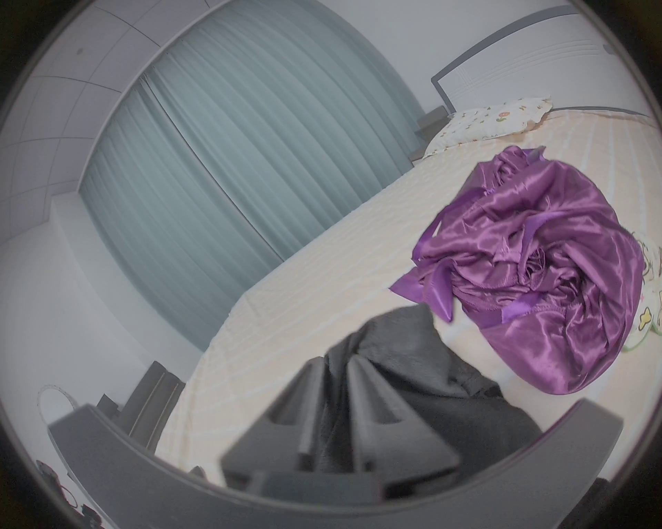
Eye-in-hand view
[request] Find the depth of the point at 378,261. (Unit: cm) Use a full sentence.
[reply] Seen from the camera, the point at 378,261 lies at a depth of 40.2 centimetres.
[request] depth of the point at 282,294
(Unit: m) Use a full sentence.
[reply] The point at 282,294 appears at a camera distance of 0.646 metres.
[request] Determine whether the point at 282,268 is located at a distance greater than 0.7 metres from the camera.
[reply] yes
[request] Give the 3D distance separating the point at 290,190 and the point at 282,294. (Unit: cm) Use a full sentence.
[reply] A straight line from the point at 290,190 to the point at 282,294 would be 92.0 centimetres long.
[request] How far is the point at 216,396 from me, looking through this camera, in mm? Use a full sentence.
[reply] The point at 216,396 lies at roughly 348 millimetres from the camera.
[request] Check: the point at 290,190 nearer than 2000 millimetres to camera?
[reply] yes
